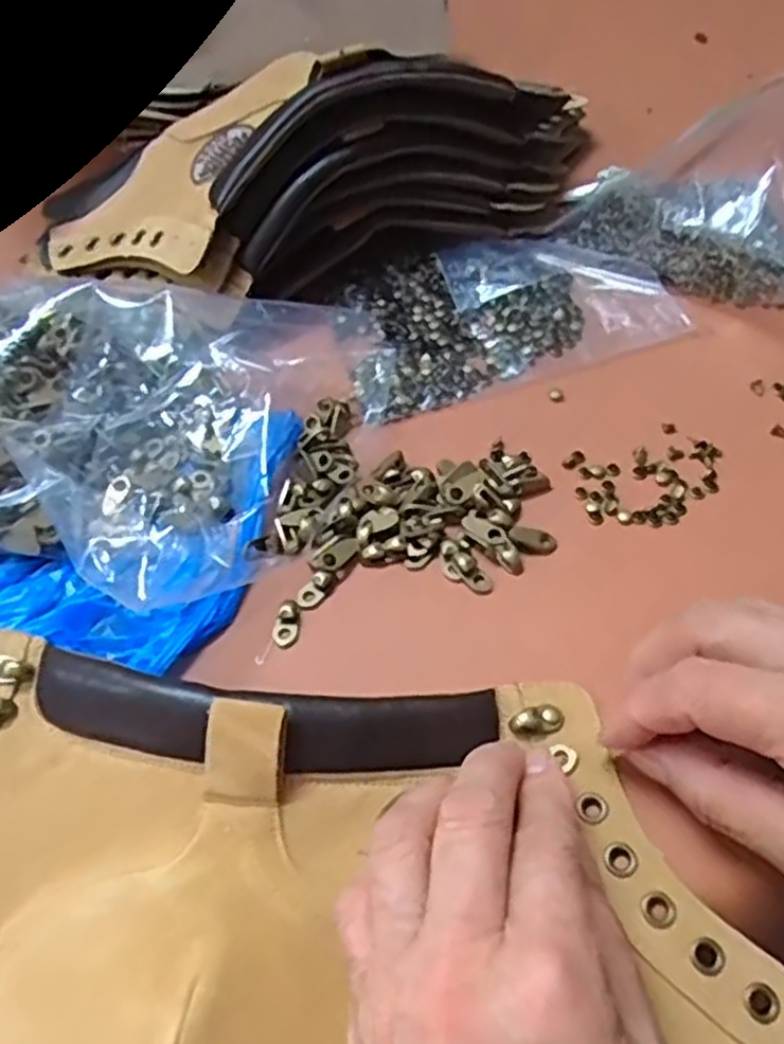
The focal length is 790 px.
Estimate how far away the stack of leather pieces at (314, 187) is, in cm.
39.7
